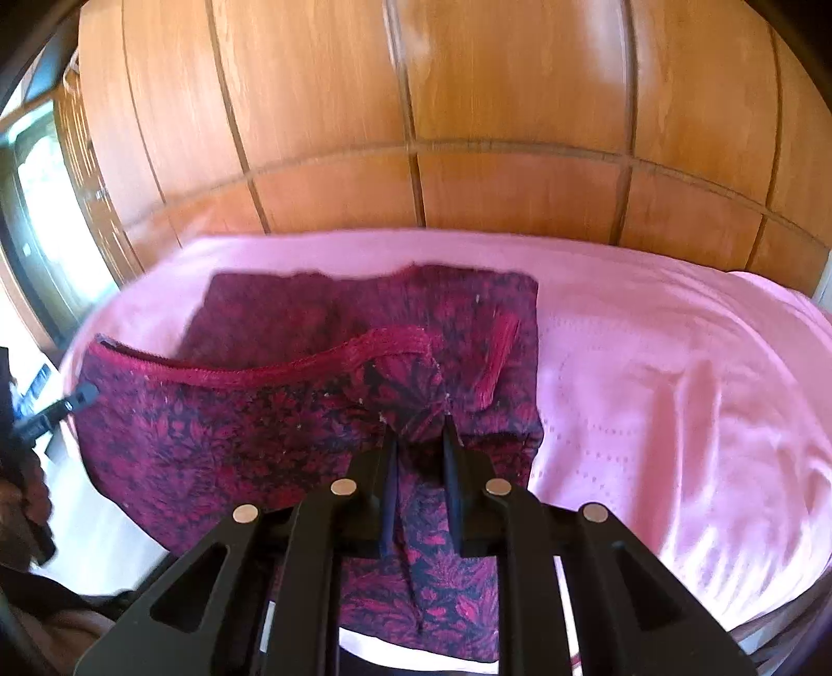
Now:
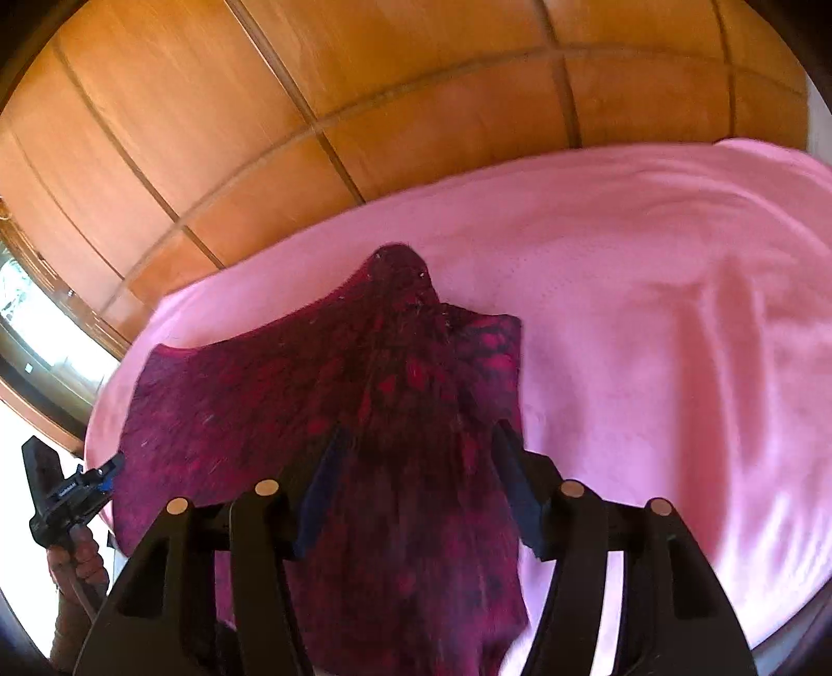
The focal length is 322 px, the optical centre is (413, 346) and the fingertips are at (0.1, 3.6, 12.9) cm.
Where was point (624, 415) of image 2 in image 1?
[606, 445]
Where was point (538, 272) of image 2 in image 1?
[566, 333]
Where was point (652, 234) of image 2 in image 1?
[655, 331]
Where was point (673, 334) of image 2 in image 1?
[652, 402]
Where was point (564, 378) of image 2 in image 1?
[570, 412]
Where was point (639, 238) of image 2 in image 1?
[645, 331]
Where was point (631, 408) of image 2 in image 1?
[611, 442]
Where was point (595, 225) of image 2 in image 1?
[615, 311]
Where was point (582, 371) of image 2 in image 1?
[582, 411]
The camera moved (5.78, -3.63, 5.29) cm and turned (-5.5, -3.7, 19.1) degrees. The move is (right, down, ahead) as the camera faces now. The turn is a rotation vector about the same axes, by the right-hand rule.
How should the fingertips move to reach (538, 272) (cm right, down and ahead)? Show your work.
Same point in image 1: (566, 333)
Lens distortion: too large to triangulate
Estimated depth ≈ 22.9 cm
Right of the camera ≈ 9.6 cm
Down from the camera ≈ -5.7 cm
Offset = (right, down, depth) - fingertips = (9.6, -5.7, 22.9) - (0.1, 3.6, 12.9) = (9.5, -9.3, 10.0) cm
Would closing now pinch that exact spot? no
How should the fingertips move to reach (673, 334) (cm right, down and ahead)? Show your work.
Same point in image 1: (652, 402)
Lens distortion: too large to triangulate
Estimated depth ≈ 15.3 cm
Right of the camera ≈ 16.4 cm
Down from the camera ≈ -0.8 cm
Offset = (right, down, depth) - fingertips = (16.4, -0.8, 15.3) - (0.1, 3.6, 12.9) = (16.3, -4.4, 2.4) cm
Would closing now pinch that exact spot? no
